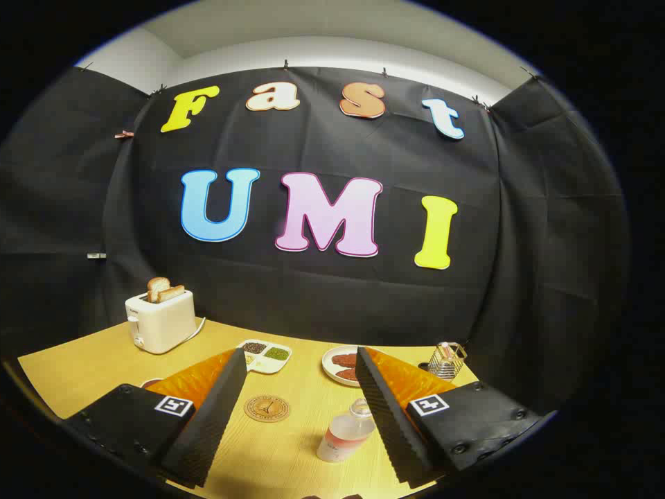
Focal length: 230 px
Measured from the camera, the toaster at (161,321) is 43.1 centimeters away.
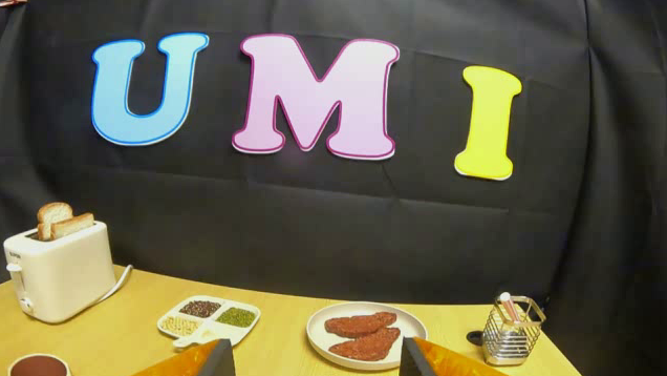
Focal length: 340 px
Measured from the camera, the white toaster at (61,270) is 43.4 centimeters away.
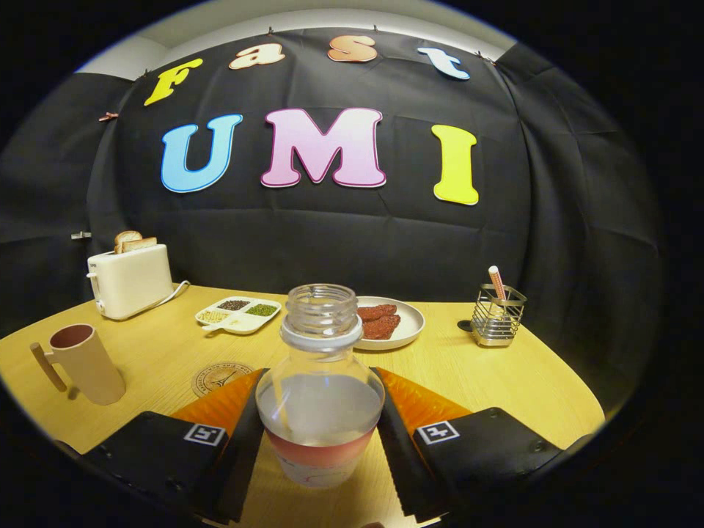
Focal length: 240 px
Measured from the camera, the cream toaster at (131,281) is 36.5 centimeters away.
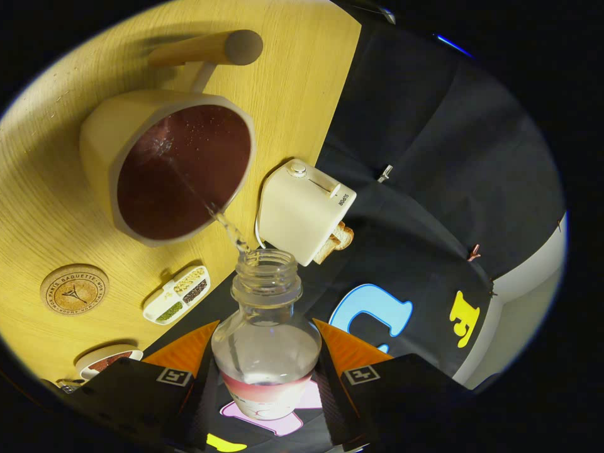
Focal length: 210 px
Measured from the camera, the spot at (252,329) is 9.0 centimeters away.
